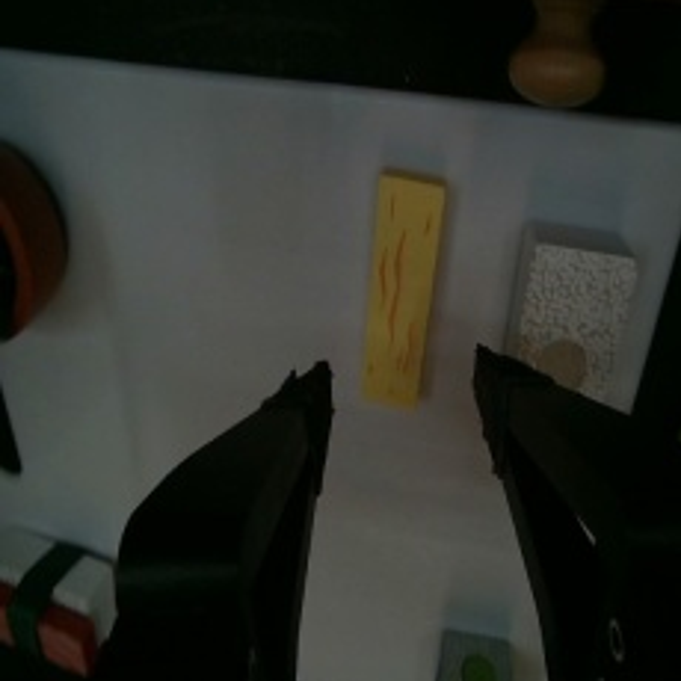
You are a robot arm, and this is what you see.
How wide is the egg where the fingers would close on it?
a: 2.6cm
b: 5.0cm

a: 2.6cm

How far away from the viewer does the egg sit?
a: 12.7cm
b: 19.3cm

b: 19.3cm

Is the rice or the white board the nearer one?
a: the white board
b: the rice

b: the rice

